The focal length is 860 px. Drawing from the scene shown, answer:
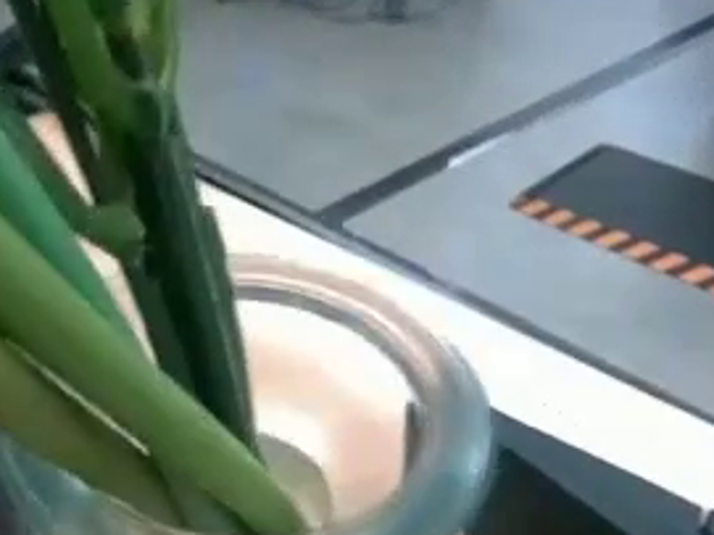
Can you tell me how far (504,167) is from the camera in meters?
2.240

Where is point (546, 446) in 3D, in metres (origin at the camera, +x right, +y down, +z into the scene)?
(0.020, 0.019, 0.096)

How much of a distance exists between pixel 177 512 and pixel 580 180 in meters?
2.220

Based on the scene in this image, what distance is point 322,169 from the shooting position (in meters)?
2.146

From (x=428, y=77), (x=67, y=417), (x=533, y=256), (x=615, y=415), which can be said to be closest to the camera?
(x=67, y=417)

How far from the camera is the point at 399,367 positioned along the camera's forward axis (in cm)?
10.6

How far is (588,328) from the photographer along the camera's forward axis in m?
1.730

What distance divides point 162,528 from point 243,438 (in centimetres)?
1.2

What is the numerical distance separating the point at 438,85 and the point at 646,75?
25.90 inches

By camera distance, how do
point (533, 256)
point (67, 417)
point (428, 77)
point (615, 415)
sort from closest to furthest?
point (67, 417)
point (615, 415)
point (533, 256)
point (428, 77)

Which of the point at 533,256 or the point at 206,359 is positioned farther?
the point at 533,256

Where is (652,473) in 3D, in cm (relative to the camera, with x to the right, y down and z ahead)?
(7.1, 5.1, 22.6)

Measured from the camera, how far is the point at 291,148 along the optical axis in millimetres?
2226

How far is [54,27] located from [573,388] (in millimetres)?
205

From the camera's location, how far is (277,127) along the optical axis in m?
2.320

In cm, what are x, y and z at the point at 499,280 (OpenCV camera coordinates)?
(27.9, 2.8, 183.2)

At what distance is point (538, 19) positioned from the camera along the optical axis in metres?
3.166

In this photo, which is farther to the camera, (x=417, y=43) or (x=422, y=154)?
(x=417, y=43)

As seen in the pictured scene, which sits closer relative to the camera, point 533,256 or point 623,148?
point 533,256

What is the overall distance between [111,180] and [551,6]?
343.9 centimetres

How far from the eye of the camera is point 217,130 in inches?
89.65

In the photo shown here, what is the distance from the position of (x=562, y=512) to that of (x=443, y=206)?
1984 millimetres

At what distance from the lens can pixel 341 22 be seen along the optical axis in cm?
302.4
